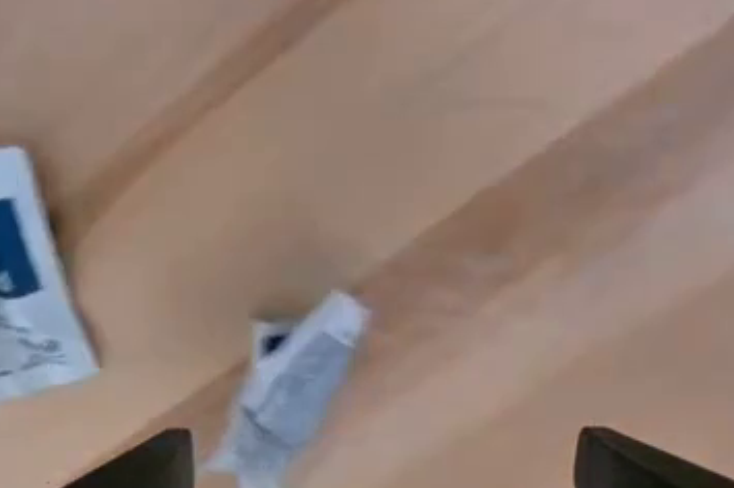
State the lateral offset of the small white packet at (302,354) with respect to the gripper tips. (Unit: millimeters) Left: 14mm
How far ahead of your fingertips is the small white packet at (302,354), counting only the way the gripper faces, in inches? 1.1in
